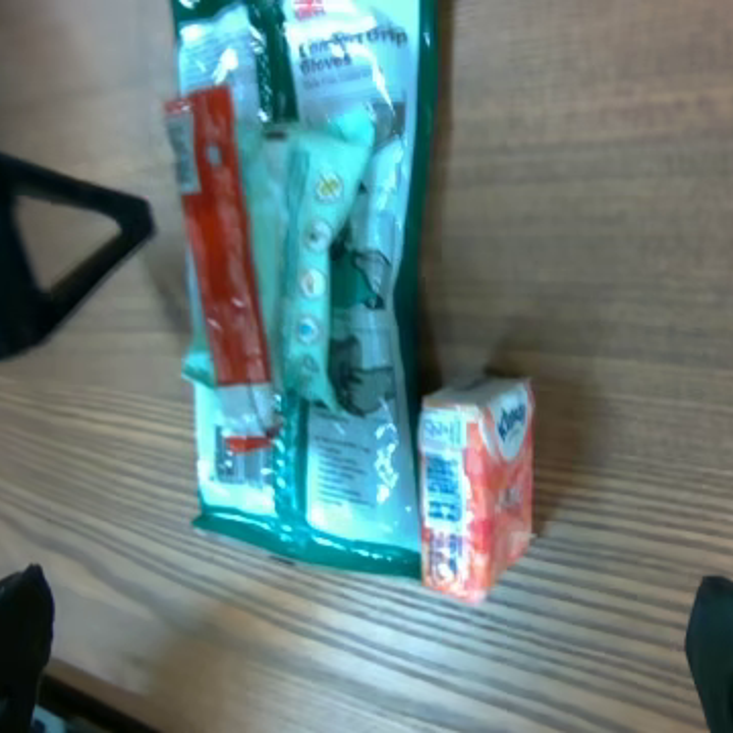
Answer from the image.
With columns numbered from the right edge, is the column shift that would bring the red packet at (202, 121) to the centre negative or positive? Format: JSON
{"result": "negative"}

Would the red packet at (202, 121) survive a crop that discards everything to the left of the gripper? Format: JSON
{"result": "no"}

